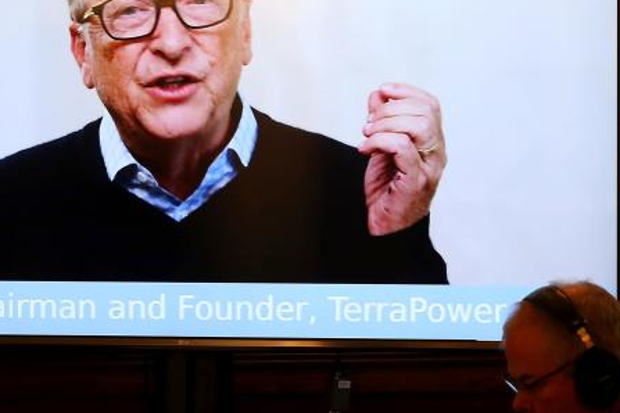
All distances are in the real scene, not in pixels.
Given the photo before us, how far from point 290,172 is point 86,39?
2.19 ft

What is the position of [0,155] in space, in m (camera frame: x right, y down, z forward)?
(-0.85, -0.14, 9.22)

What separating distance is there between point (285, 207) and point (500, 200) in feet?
1.93

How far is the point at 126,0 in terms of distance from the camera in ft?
30.2

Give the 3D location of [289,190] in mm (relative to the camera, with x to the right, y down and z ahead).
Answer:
(-57, -44, 9224)

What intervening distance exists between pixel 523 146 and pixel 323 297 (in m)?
0.67

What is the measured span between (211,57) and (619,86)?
3.64ft

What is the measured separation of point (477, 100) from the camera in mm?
9128

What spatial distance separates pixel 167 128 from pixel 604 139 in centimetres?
119

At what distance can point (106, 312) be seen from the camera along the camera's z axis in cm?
912

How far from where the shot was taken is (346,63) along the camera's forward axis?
9157 mm

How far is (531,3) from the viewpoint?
9.11m

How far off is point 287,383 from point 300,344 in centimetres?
134

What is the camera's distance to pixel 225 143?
9.26 metres

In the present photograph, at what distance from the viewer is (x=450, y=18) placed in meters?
9.14

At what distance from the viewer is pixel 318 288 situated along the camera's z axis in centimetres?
915

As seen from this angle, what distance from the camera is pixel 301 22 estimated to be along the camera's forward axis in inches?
361

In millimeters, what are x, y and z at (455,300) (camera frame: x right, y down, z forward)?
(393, 253, 9125)
